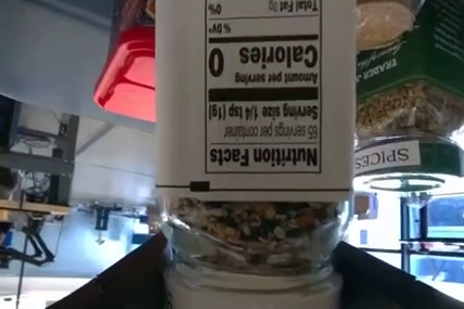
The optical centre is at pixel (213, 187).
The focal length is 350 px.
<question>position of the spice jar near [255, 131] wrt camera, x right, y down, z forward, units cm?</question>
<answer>(0.9, -1.2, 7.5)</answer>
